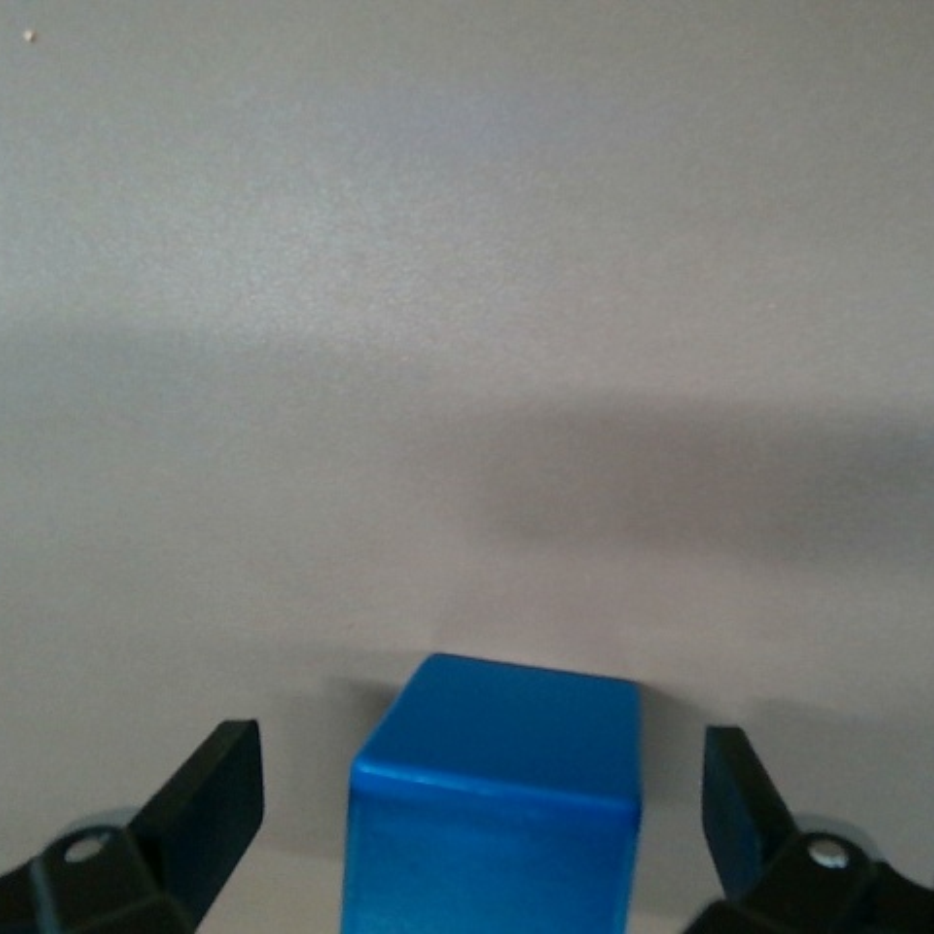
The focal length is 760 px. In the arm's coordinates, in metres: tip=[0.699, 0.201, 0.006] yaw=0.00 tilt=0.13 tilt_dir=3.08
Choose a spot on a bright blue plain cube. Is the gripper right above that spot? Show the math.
Bright blue plain cube: pixel (495, 796)
Spot straight below the gripper: (490, 744)
Error right in the image ≈ 0.008 m
Error up in the image ≈ 0.009 m (as if seen from straight overhead; perspective puts the point's pixel below the landing spot)
Image right, in the arm's axes = (cos(yaw), sin(yaw)) = (cos(0.00), sin(0.00)) = (1.000, 0.000)
Image up, in the arm's axes = (-sin(yaw), cos(yaw)) = (0.000, 1.000)
Move = error right × image right + error up × image up = 0.008 × (1.000, 0.000) + 0.009 × (0.000, 1.000) = (0.008, 0.009) m
New position = tip + move = (0.699, 0.201) + (0.008, 0.009) = (0.707, 0.210) m
Length of the move = √(0.008² + 0.009²) = 0.012 m
Lined up (within 0.02 m)? 0.012 < 0.02, so yes
